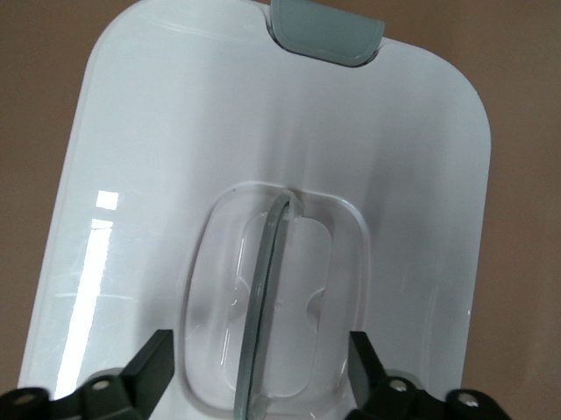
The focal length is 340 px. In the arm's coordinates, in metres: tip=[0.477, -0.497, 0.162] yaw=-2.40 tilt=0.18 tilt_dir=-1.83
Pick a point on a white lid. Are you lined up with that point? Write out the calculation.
White lid: pixel (159, 149)
Where the gripper would land: (259, 332)
Gap right in the image ≈ -0.049 m
Gap up in the image ≈ 0.096 m
Image right, in the arm's axes = (cos(yaw), sin(yaw)) = (cos(-2.40), sin(-2.40)) = (-0.737, -0.675)
Image up, in the arm's axes = (-sin(yaw), cos(yaw)) = (0.675, -0.737)
Move = gap right × image right + gap up × image up = -0.049 × (-0.737, -0.675) + 0.096 × (0.675, -0.737) = (0.101, -0.038) m
Target = tip + move = (0.477, -0.497) + (0.101, -0.038) = (0.578, -0.535) m
Length of the move = √(0.101² + (-0.038)²) = 0.108 m
Lined up (within 0.02 m)? 0.108 ≥ 0.02, so no
